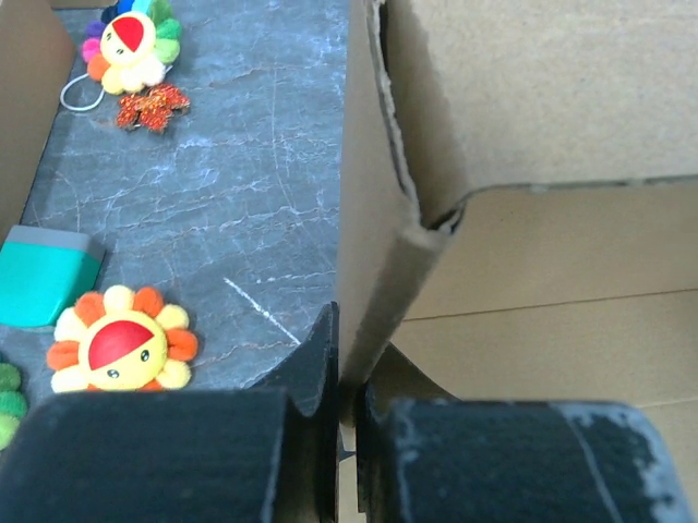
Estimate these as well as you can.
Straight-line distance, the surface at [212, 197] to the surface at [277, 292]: 7 centimeters.
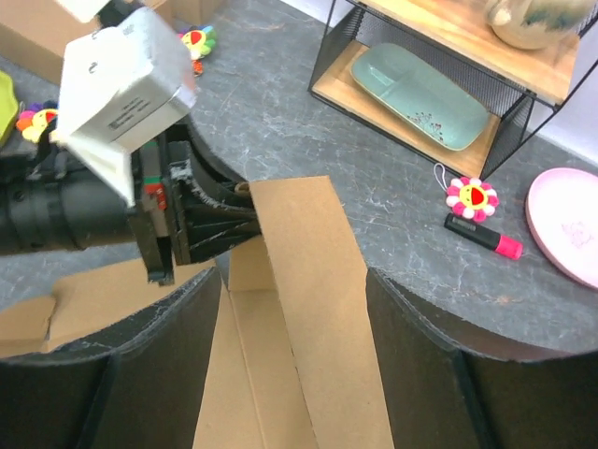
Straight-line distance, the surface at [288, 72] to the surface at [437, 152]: 27 centimeters.
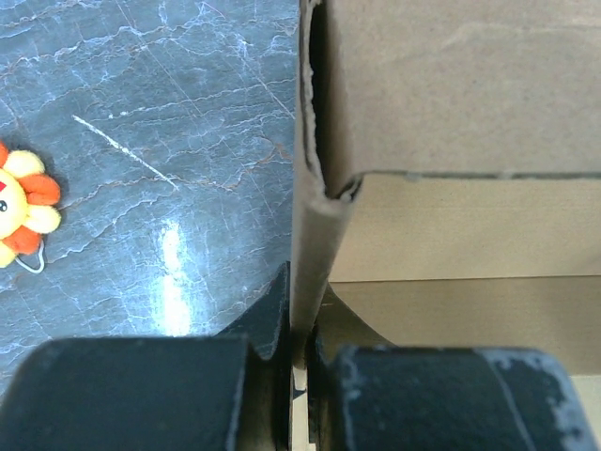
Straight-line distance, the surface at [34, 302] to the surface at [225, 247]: 11 centimeters.
